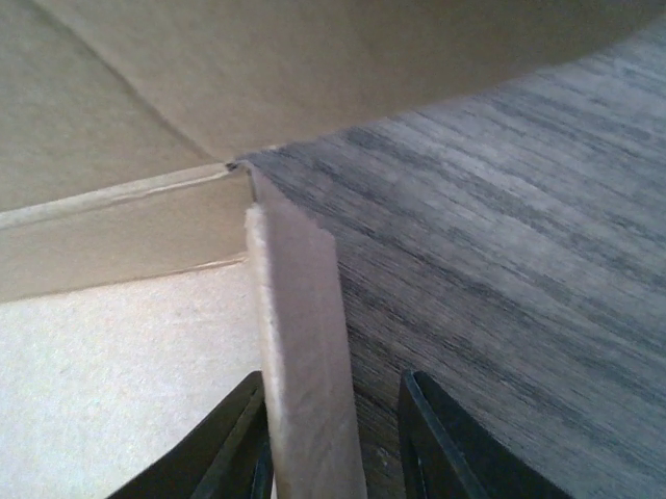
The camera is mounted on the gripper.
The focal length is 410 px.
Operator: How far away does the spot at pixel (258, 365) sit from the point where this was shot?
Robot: About 108 millimetres.
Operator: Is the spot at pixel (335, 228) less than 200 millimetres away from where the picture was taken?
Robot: yes
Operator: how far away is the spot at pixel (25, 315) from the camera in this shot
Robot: Roughly 124 millimetres.
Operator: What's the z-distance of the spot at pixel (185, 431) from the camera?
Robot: 111 millimetres, roughly.
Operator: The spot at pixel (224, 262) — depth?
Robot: Its depth is about 111 millimetres.
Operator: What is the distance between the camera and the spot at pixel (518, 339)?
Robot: It's 98 millimetres away.
